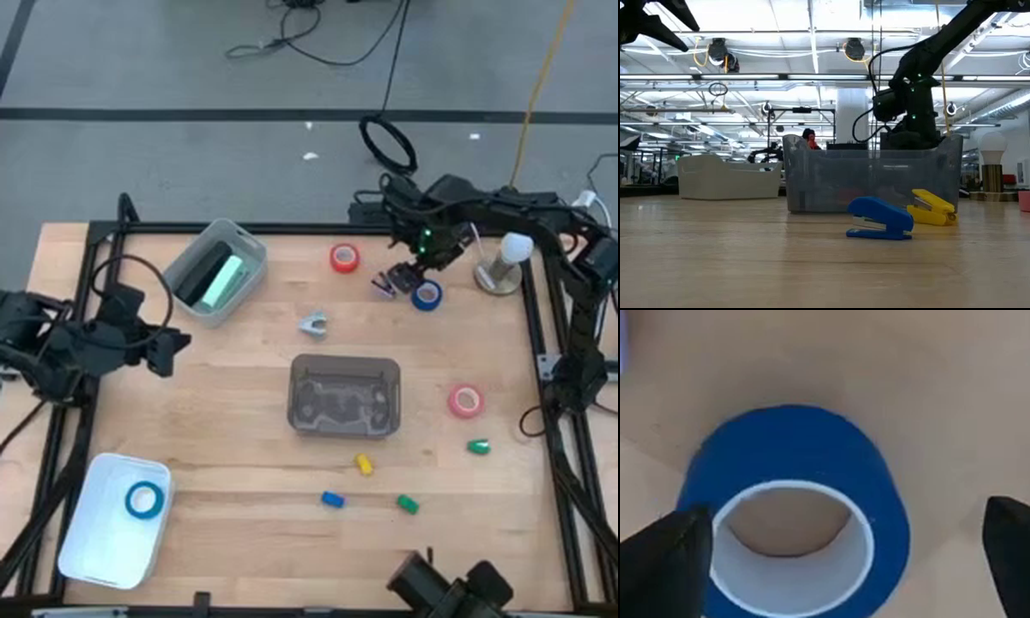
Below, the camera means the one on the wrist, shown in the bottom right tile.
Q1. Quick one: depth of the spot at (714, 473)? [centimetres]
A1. Roughly 13.2 centimetres

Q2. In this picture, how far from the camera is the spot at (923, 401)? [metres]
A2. Roughly 0.148 metres

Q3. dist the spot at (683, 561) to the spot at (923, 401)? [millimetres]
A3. Roughly 86 millimetres

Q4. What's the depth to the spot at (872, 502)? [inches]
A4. Roughly 5.3 inches

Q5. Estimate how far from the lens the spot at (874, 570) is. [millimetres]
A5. Roughly 144 millimetres

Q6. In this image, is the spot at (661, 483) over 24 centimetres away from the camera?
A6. No

